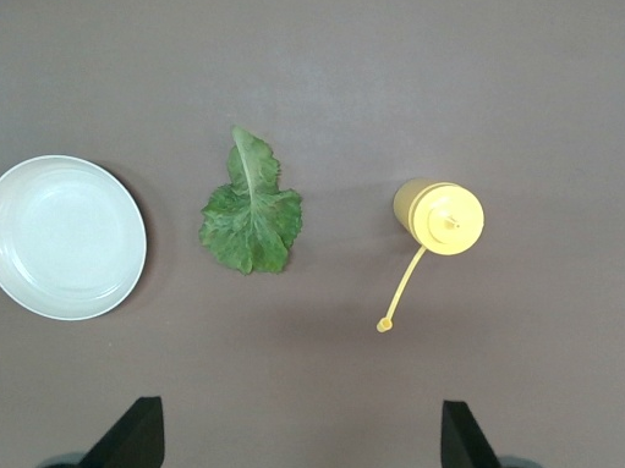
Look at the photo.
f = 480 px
the cream plate at <61, 229> distance from lens (cm): 57.5
estimated depth of the leaf at <250, 231> (cm): 56.1
breadth of the cream plate at <61, 229> (cm): 20.0
